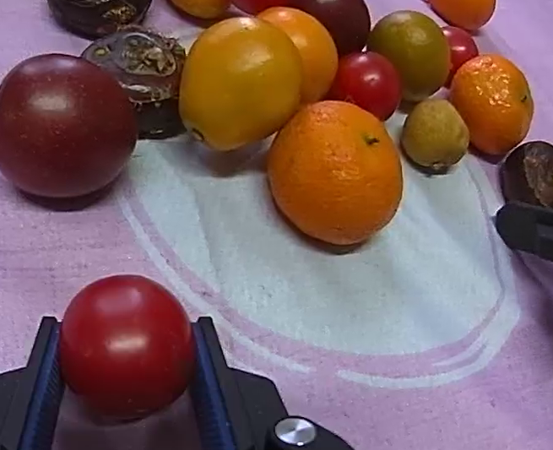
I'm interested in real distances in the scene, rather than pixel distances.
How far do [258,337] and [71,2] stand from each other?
13.9cm

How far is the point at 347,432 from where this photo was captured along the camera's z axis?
0.433 feet

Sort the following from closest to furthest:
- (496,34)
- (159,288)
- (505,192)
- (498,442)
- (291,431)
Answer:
(291,431), (159,288), (498,442), (505,192), (496,34)

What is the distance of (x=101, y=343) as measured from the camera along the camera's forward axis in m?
0.10

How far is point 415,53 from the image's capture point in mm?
200

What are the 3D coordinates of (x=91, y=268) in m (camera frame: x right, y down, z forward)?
(-0.049, 0.012, 0.133)

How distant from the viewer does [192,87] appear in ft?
0.47

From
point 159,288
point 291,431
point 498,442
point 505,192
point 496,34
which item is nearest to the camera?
point 291,431

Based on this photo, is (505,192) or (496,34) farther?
(496,34)

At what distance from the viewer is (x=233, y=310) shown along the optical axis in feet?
0.46

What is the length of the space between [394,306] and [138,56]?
0.12 meters

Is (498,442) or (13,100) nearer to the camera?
(13,100)

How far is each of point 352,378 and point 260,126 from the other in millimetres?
76

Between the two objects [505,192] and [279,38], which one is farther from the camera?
[505,192]

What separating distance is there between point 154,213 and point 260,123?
0.04 metres

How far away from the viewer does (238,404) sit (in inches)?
3.60

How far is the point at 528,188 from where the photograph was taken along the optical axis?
0.20m

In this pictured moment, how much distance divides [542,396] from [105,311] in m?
0.15

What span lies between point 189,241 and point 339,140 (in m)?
0.05

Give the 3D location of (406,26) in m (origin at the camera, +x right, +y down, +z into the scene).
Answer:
(0.058, -0.079, 0.201)

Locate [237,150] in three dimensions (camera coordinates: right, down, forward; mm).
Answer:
(-13, -25, 175)

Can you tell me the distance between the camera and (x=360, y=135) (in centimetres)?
14.9

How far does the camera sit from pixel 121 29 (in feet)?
0.55
